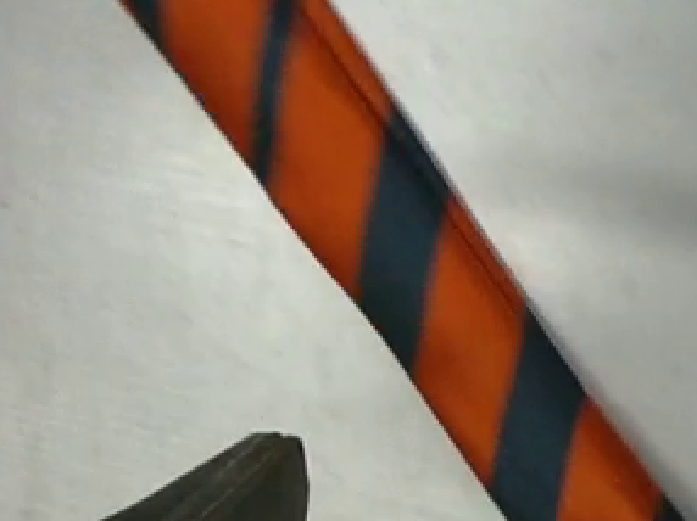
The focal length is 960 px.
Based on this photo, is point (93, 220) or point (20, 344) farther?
point (20, 344)

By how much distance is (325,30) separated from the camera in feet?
0.750

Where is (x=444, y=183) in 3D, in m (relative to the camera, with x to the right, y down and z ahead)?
(0.024, -0.018, 0.234)

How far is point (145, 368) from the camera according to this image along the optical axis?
0.920 ft

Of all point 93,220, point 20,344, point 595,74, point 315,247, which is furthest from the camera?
point 20,344

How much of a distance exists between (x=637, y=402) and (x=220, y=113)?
0.126 m

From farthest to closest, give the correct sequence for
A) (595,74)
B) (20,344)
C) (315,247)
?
1. (20,344)
2. (315,247)
3. (595,74)

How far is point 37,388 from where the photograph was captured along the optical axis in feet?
0.965

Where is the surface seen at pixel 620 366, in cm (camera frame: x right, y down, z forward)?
(6.9, 2.7, 23.6)

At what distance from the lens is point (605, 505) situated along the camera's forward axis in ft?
0.774

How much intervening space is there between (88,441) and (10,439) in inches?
1.01

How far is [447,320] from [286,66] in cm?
7.1

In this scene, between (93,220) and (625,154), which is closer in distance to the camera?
(625,154)

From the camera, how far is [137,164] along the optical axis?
0.260 m

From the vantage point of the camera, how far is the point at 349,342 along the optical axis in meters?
0.258

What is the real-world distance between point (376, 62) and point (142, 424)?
12.8 cm

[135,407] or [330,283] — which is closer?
[330,283]

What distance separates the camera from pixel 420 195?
9.09 inches

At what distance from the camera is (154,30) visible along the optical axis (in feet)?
0.794

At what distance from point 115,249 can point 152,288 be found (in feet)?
0.045

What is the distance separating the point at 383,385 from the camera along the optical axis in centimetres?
25.9

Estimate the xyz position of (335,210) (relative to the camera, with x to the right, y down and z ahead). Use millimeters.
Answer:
(-3, -12, 237)

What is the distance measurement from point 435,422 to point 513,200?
0.066 meters
